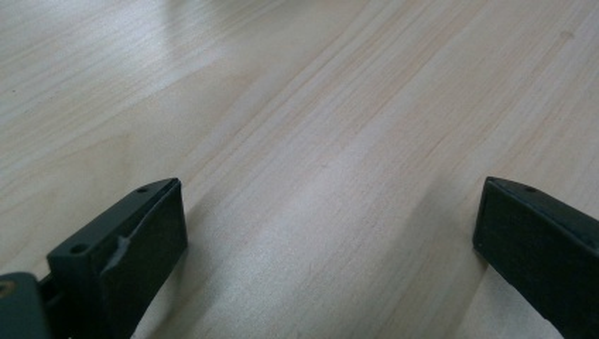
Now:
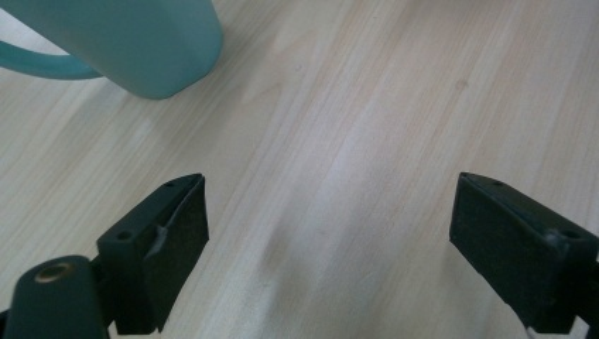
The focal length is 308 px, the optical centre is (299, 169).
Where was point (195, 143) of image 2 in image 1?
[267, 20]
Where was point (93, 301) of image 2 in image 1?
on the gripper
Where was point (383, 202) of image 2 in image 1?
[474, 117]
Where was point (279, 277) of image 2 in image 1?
[341, 165]
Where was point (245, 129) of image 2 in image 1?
[326, 20]
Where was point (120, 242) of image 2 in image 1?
on the gripper
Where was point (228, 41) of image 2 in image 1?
out of view
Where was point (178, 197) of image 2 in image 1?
on the gripper
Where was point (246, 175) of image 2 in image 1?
[320, 60]
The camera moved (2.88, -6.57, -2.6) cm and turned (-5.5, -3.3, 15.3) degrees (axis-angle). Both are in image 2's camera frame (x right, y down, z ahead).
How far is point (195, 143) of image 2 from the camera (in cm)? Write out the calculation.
Same point in image 1: (267, 20)
Lens distortion: small
Without the rotation = (267, 20) rotated by (5.5, 3.3, -15.3) degrees = (240, -4)
Parallax in y = -4 − 143 = -147 px
Pixels from centre = -4 − 169 = -173 px
Depth = (focal length × move down − pixels from centre × move ahead) / parallax = (308 × (-6.57) − (-173) × (-2.6)) / (-147) = (-2023.56 − 449.8) / (-147) = -2473.36 / (-147) = 16.8 cm
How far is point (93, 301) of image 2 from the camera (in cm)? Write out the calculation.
Same point in image 1: it moves with the camera, so can't triangulate
Depth ≈ 5.3 cm
